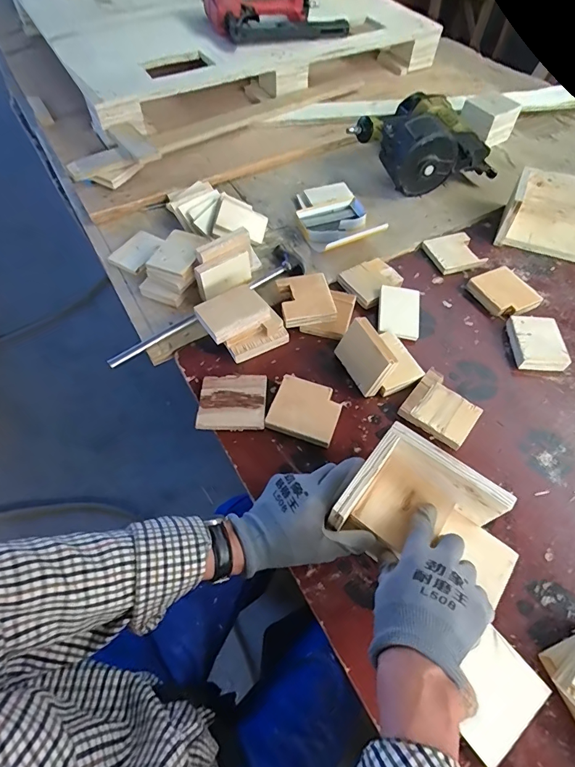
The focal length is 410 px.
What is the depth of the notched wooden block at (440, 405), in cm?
57.0
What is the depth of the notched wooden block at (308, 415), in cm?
56.4
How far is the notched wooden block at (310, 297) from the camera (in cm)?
65.7
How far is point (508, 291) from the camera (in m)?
0.683
